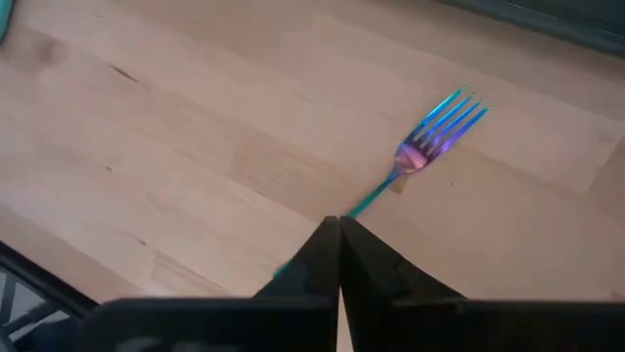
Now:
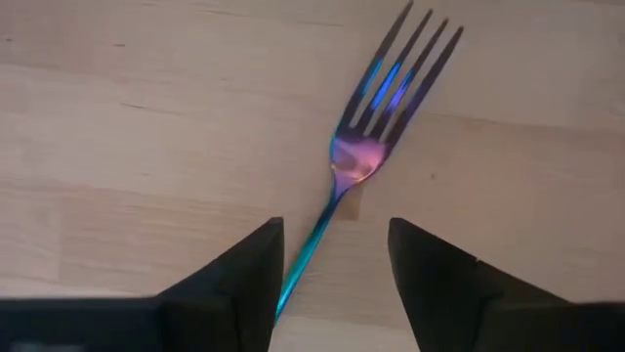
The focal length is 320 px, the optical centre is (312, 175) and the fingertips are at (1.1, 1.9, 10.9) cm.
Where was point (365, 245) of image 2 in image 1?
[400, 208]
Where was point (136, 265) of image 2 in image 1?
[267, 179]
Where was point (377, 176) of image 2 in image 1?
[419, 173]
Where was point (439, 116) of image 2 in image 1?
[468, 150]
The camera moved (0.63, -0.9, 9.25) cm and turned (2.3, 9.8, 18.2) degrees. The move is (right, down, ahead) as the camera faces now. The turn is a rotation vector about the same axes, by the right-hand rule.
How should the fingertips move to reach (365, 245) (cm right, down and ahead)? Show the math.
In image 1: (400, 208)
Lens distortion: small
Without the rotation = (400, 208) rotated by (-2.3, -9.8, -18.2) degrees = (352, 200)
Parallax in y = 200 - 245 = -45 px
Pixels from centre = 200 - 175 = 25 px
Depth = (focal length * move down - pixels from centre * move ahead) / parallax = (320 * (-0.9) - 25 * 9.25) / (-45) = (-288 - 231.25) / (-45) = -519.25 / (-45) = 11.5 cm
Right of the camera = (x - centre x) * depth / focal length = (365 - 312) * 11.5 / 320 = 1.9 cm
Down from the camera = (y - centre y) * depth / focal length = (245 - 175) * 11.5 / 320 = 2.5 cm
From the fingertips = (right, down, depth) - fingertips = (1.9, 2.5, 11.5) - (1.1, 1.9, 10.9) = (0.8, 0.6, 0.6) cm
Between the fingers? yes
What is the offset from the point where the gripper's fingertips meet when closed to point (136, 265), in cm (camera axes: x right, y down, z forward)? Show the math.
In image 1: (267, 179)
Lens distortion: small
Without the rotation = (267, 179) rotated by (-2.3, -9.8, -18.2) degrees = (216, 215)
Parallax in x = 216 - 136 = 80 px
Pixels from centre = 216 - 312 = -96 px
Depth = (focal length * move right - pixels from centre * move ahead) / parallax = (320 * 0.63 - (-96) * 9.25) / 80 = (201.6 - (-888)) / 80 = 1089.6 / 80 = 13.6 cm
Right of the camera = (x - centre x) * depth / focal length = (136 - 312) * 13.6 / 320 = -7.5 cm
Down from the camera = (y - centre y) * depth / focal length = (265 - 175) * 13.6 / 320 = 3.8 cm
From the fingertips = (right, down, depth) - fingertips = (-7.5, 3.8, 13.6) - (1.1, 1.9, 10.9) = (-8.6, 1.9, 2.7) cm
Between the fingers? no
